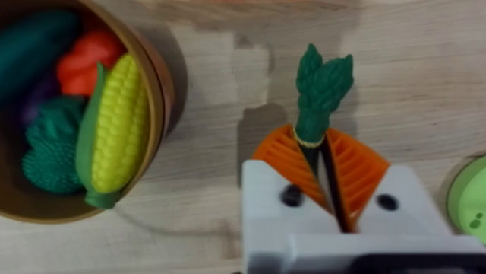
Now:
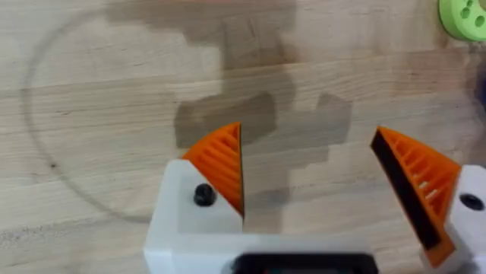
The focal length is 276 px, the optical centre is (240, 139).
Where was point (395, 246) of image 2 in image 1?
out of view
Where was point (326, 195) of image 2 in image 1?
out of view
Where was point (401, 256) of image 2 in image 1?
out of view
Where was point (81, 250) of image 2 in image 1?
out of view
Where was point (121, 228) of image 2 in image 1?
out of view
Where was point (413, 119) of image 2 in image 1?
out of view
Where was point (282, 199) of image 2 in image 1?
out of view
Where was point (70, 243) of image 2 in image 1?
out of view
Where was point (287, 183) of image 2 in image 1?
out of view
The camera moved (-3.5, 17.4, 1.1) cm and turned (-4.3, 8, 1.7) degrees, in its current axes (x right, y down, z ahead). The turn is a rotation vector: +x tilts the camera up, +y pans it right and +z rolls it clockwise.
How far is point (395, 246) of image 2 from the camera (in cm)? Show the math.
In image 1: out of view, so can't triangulate
Depth by eye ≈ 34.2 cm
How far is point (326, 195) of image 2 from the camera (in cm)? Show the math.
In image 1: out of view, so can't triangulate
Depth by eye ≈ 30.7 cm
